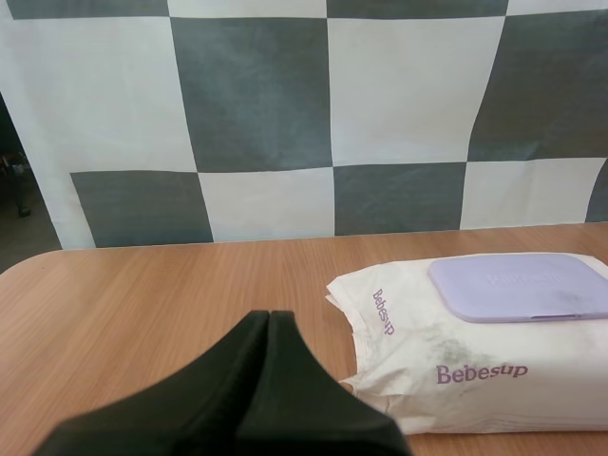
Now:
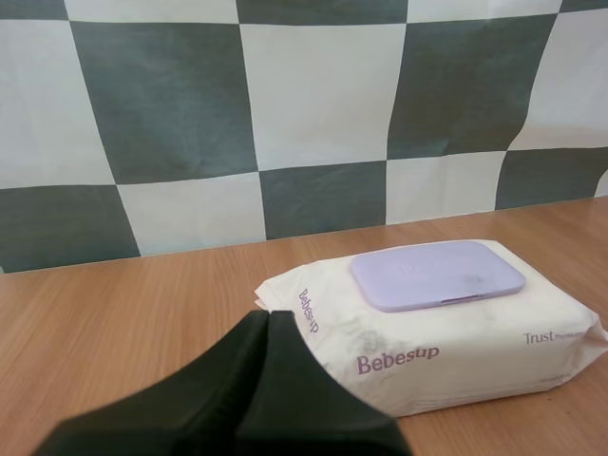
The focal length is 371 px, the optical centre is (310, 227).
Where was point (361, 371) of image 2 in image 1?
[440, 381]
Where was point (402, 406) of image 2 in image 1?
[478, 423]
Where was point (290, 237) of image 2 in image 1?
[359, 234]
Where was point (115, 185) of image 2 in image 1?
[196, 173]
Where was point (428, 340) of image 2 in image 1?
[516, 357]
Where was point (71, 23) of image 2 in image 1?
[171, 19]
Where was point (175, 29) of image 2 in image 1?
[264, 24]
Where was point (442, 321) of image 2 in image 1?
[532, 338]
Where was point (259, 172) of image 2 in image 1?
[334, 167]
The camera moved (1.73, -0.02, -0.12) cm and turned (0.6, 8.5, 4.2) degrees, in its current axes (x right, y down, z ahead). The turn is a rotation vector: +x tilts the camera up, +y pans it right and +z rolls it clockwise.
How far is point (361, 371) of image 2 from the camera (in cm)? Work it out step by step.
In image 1: (440, 381)
Lens distortion: small
Corrected for the turn = (440, 381) rotated by (-0.6, -8.5, -4.2) degrees = (392, 371)
Disparity in x = 392 − 361 = 31 px
Pixels from centre = 392 − 310 = 82 px
Depth = (focal length × move right − pixels from centre × move ahead) / disparity = (371 × 1.73 − 82 × (-0.12)) / 31 = (641.83 − (-9.84)) / 31 = 651.67 / 31 = 21.0 cm
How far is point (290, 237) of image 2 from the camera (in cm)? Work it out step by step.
In image 1: (359, 234)
Lens distortion: small
Corrected for the turn = (359, 234) rotated by (-0.6, -8.5, -4.2) degrees = (304, 236)
Disparity in x = 304 − 290 = 14 px
Pixels from centre = 304 − 310 = -6 px
Depth = (focal length × move right − pixels from centre × move ahead) / disparity = (371 × 1.73 − (-6) × (-0.12)) / 14 = (641.83 − 0.72) / 14 = 641.11 / 14 = 45.8 cm
